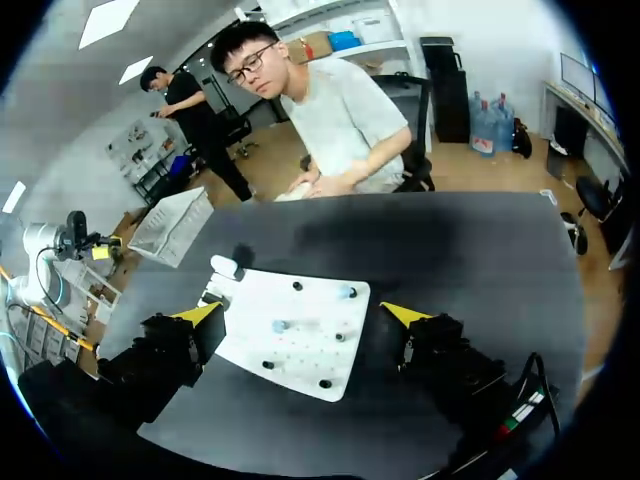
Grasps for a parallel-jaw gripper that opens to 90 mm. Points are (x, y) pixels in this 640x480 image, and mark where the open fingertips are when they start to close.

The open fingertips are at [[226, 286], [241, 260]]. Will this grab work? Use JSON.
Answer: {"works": true}

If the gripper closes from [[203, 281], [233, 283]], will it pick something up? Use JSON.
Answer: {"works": false, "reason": "finger_hits_object"}

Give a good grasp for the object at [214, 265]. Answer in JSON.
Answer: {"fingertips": [[227, 291], [234, 253]]}

